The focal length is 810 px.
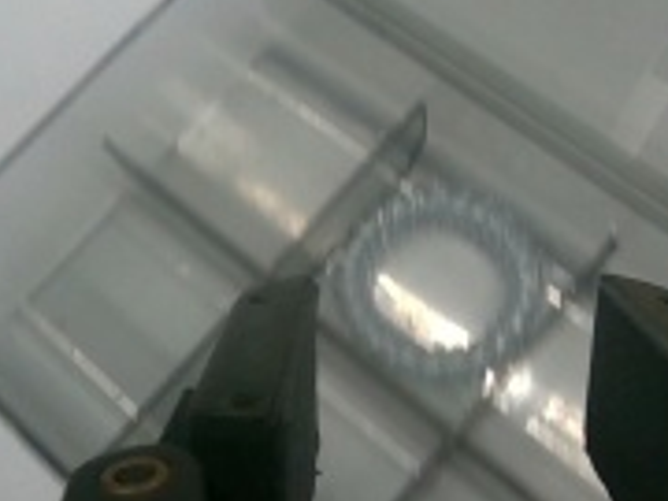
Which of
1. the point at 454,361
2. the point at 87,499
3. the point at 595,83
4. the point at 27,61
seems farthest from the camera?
the point at 27,61

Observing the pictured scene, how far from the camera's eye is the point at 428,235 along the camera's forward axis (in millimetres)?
216

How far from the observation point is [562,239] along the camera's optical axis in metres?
0.210

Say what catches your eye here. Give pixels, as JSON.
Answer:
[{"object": "ring", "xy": [447, 272]}]

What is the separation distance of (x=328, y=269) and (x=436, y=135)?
0.158ft

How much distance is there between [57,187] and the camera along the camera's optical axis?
23.1 centimetres

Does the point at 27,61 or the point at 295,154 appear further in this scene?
the point at 27,61

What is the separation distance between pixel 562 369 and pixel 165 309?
0.349 ft

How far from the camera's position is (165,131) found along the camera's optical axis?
235mm

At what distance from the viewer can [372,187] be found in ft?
0.728

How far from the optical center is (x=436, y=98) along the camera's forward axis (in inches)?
8.96

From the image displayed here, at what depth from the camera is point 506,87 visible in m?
0.229

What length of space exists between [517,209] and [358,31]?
0.228ft

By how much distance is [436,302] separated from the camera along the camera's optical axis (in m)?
0.209

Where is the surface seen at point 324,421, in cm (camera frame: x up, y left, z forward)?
(-4.3, 0.2, 20.3)

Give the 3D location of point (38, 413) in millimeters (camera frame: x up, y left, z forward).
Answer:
(-44, 79, 218)

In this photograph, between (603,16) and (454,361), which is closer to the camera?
(454,361)
